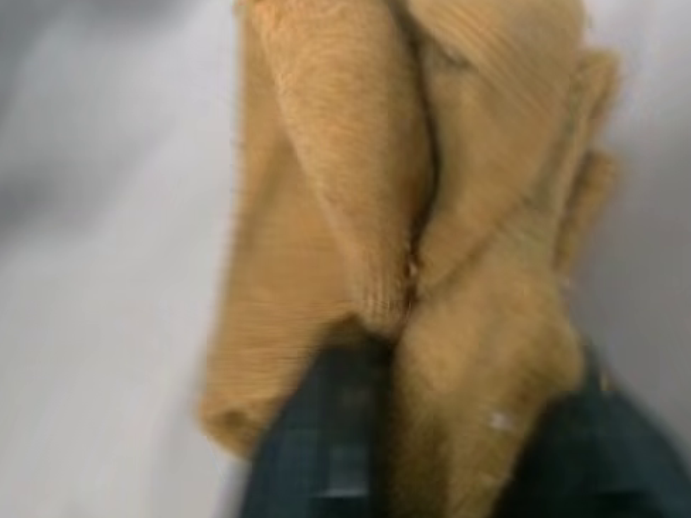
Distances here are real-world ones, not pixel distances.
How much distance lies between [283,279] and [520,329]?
45 mm

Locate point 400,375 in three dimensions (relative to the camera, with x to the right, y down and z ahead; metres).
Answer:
(0.007, 0.015, 0.072)

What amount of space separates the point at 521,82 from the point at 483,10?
1.1 cm

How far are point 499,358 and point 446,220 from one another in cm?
2.0

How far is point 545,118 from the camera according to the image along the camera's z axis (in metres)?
0.072

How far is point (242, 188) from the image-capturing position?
10.9 centimetres

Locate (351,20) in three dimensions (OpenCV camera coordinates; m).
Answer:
(0.001, -0.033, 0.079)

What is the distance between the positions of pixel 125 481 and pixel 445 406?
0.108 m

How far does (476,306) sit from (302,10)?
0.049 m

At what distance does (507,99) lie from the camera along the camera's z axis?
72mm

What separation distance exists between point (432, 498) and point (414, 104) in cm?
5.2

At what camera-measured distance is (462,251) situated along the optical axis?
7.1cm

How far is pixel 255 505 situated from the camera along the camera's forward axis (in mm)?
59

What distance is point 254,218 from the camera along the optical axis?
10.4cm

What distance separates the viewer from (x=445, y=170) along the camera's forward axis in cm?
7.6

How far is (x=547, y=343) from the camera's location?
6.5 cm

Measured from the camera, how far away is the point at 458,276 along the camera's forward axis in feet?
0.233

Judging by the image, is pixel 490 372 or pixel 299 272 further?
pixel 299 272

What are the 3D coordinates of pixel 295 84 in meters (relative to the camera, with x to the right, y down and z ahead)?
(-0.007, -0.025, 0.082)
